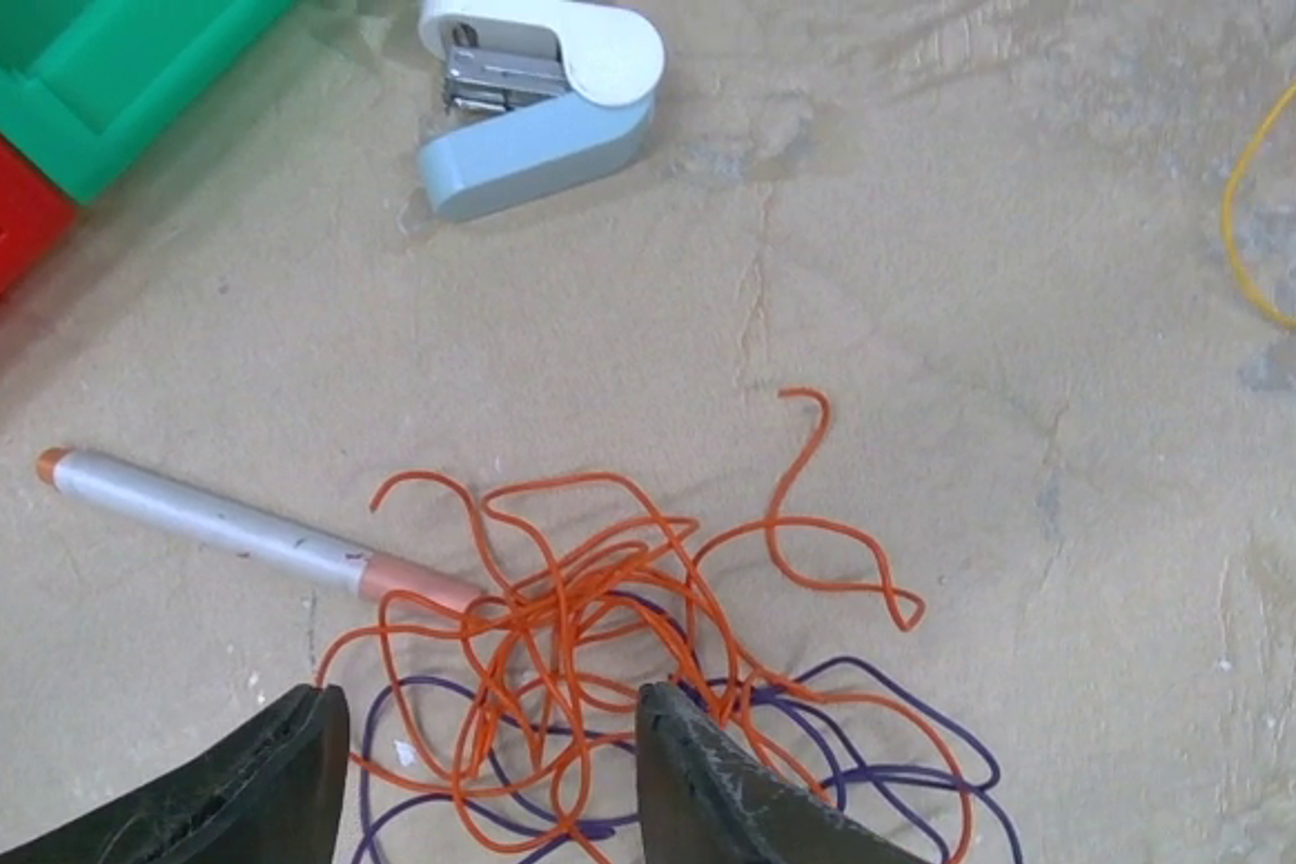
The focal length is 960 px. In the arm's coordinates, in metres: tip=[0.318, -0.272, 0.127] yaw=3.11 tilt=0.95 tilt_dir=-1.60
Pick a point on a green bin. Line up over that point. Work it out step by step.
Green bin: at (81, 72)
Going straight down, the gripper lands at: (506, 686)
Offset right in the image ≈ -0.101 m
Offset up in the image ≈ 0.144 m
Image right, in the arm's axes = (cos(yaw), sin(yaw)) = (cos(3.11), sin(3.11)) = (-1.000, 0.032)
Image up, in the arm's axes = (-sin(yaw), cos(yaw)) = (-0.032, -1.000)
Move = offset right × image right + offset up × image up = -0.101 × (-1.000, 0.032) + 0.144 × (-0.032, -1.000) = (0.096, -0.147) m
Target = tip + move = (0.318, -0.272) + (0.096, -0.147) = (0.414, -0.419) m
Distance to move = √(0.096² + (-0.147)²) = 0.176 m
Already lined up (within 0.02 m)? 0.176 ≥ 0.02, so no
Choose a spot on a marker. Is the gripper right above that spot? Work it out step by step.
Marker: at (87, 477)
Going straight down, the gripper lands at: (506, 686)
Offset right in the image ≈ -0.111 m
Offset up in the image ≈ 0.054 m
Image right, in the arm's axes = (cos(yaw), sin(yaw)) = (cos(3.11), sin(3.11)) = (-1.000, 0.032)
Image up, in the arm's axes = (-sin(yaw), cos(yaw)) = (-0.032, -1.000)
Move = offset right × image right + offset up × image up = -0.111 × (-1.000, 0.032) + 0.054 × (-0.032, -1.000) = (0.109, -0.058) m
Target = tip + move = (0.318, -0.272) + (0.109, -0.058) = (0.427, -0.330) m
Distance to move = √(0.109² + (-0.058)²) = 0.123 m
Lined up (within 0.02 m)? 0.123 ≥ 0.02, so no
